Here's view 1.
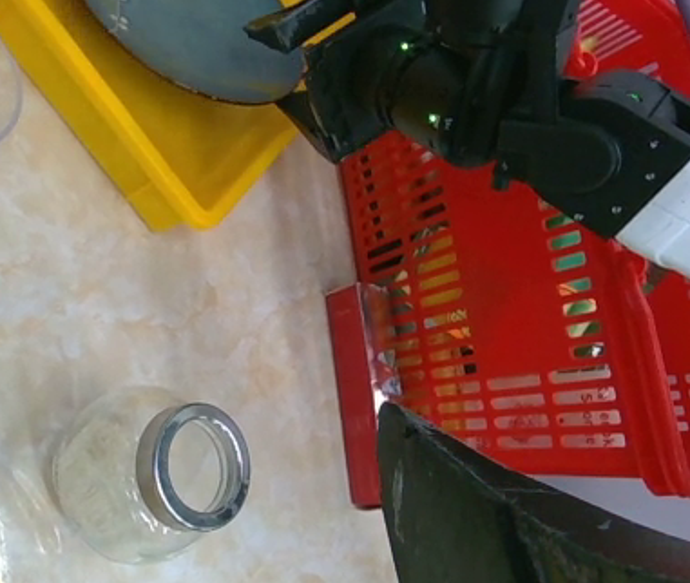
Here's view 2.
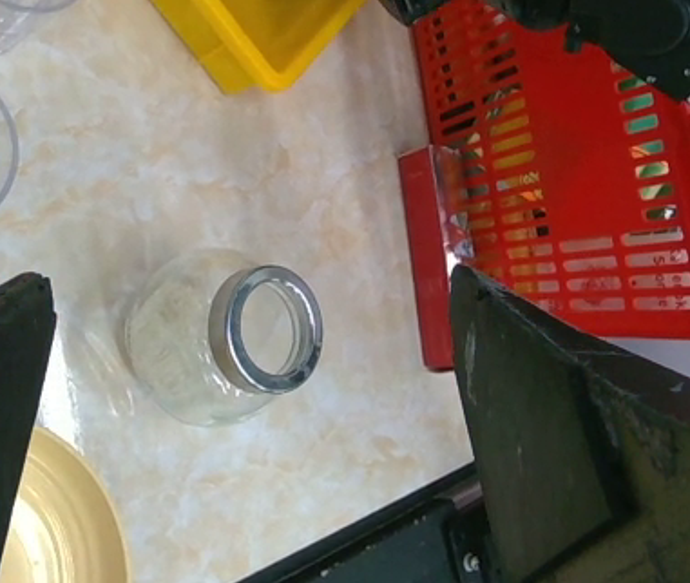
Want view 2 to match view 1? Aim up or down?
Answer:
up
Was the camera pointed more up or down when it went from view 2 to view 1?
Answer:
up
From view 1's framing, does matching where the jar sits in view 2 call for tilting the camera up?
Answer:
no
